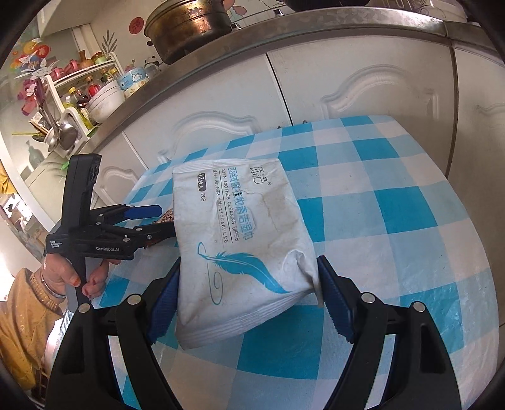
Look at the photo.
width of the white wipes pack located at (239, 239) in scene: 7.6 cm
